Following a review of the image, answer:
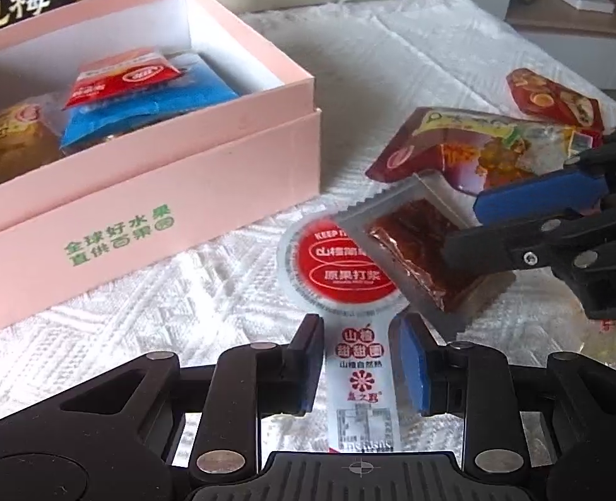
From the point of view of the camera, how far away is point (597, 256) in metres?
0.10

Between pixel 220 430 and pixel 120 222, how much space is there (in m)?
0.13

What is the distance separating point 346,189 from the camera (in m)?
0.24

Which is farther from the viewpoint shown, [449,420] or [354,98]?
[354,98]

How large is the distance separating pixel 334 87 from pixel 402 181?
114mm

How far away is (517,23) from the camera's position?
3.692 feet

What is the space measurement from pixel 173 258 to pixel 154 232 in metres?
0.02

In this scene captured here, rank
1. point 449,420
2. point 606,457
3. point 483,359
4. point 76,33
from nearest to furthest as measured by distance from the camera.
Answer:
1. point 606,457
2. point 483,359
3. point 449,420
4. point 76,33

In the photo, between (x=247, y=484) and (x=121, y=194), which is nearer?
(x=247, y=484)

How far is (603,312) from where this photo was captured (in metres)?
0.10

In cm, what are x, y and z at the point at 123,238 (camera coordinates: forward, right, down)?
(18.7, -7.7, -0.4)

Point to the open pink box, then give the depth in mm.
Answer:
[106, 198], 170 mm

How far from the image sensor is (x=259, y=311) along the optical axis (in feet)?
0.64

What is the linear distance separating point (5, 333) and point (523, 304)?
23.3 centimetres

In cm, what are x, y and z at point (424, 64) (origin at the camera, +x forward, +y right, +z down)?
(34.0, 8.9, -14.4)

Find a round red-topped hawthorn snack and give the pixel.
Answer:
(343, 265)

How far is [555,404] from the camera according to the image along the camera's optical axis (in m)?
0.08

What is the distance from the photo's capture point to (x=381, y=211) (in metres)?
0.21

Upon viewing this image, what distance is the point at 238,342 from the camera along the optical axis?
18.4cm
